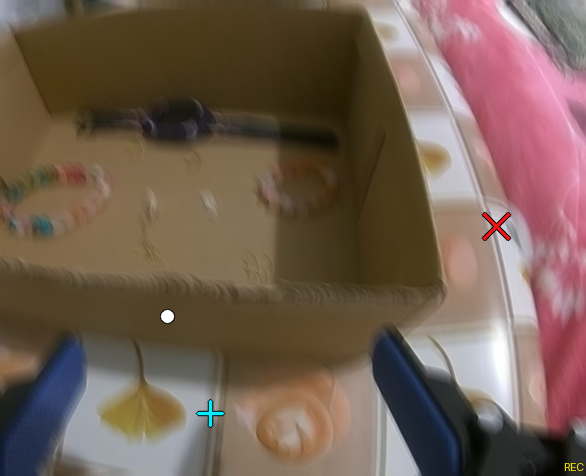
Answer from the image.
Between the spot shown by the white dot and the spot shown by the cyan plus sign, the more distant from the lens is the spot shown by the cyan plus sign.
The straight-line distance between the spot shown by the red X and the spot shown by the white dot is 0.247 metres.
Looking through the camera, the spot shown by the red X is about 0.273 metres away.
